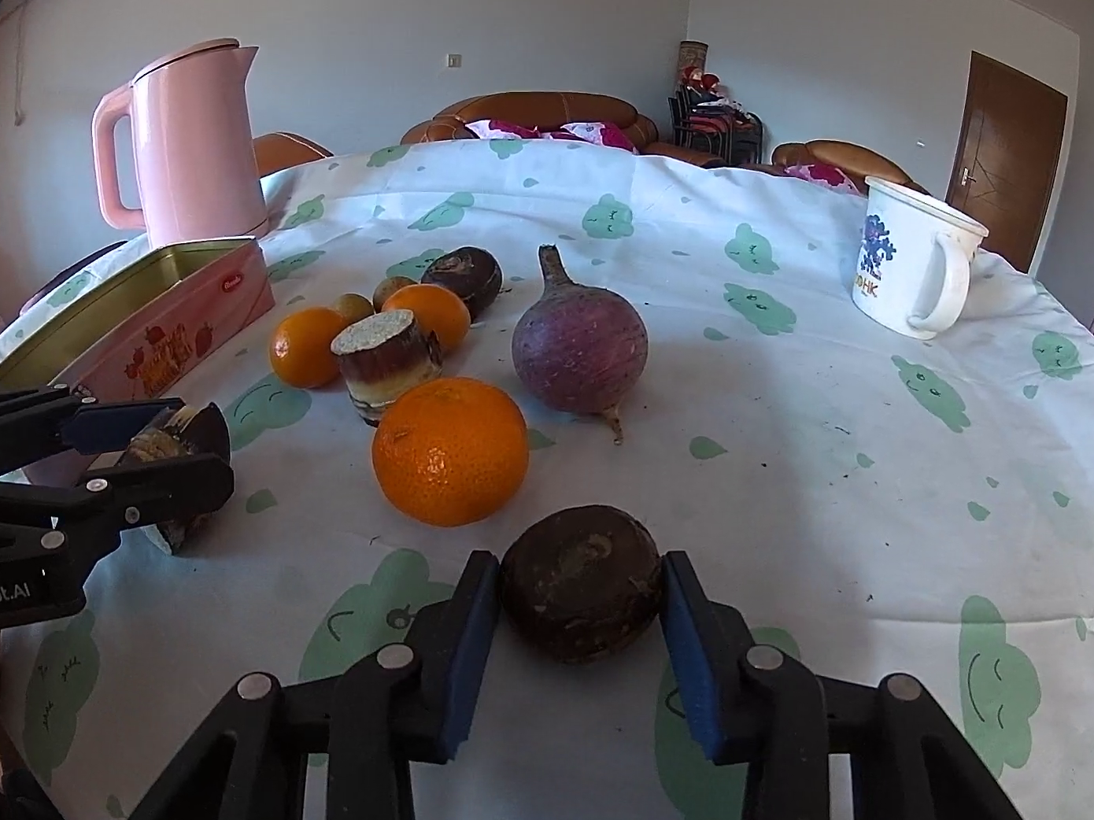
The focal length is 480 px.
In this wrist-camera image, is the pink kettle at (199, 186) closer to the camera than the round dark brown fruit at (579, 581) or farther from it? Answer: farther
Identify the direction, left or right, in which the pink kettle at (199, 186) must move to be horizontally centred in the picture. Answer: right
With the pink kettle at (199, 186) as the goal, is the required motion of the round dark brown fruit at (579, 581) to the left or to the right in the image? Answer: left
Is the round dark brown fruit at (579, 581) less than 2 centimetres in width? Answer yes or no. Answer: no
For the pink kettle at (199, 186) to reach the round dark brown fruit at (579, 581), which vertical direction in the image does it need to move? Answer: down
